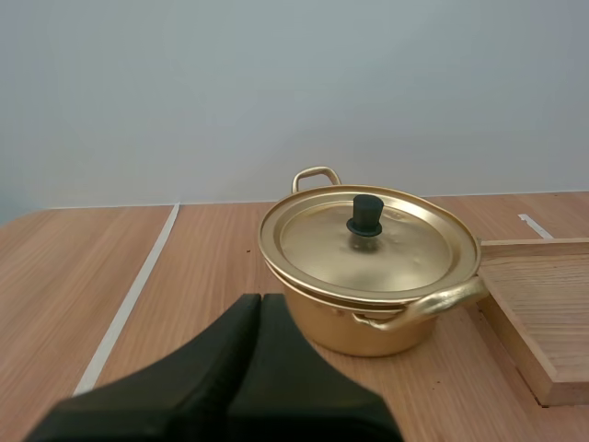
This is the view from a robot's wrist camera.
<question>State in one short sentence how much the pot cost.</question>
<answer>I can't tell the pot's price from this photo.</answer>
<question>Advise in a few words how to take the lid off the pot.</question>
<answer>Lift it by the top knob.</answer>
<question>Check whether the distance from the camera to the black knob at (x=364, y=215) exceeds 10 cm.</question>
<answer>Yes.</answer>
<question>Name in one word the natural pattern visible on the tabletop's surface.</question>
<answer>Grain</answer>
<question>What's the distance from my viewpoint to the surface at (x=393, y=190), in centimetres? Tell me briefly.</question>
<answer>The estimated depth of the surface at (x=393, y=190) from the camera is 34.9 cm.</answer>
